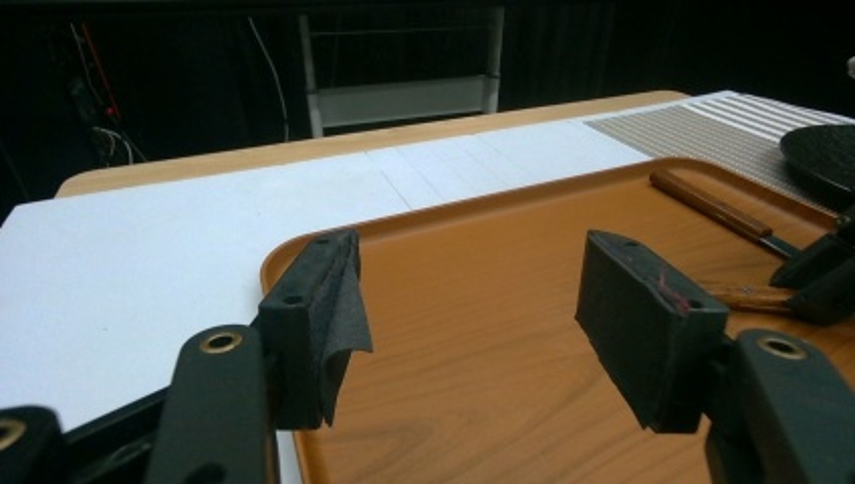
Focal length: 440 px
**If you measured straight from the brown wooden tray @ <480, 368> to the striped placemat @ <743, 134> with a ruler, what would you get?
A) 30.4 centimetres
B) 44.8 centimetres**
B) 44.8 centimetres

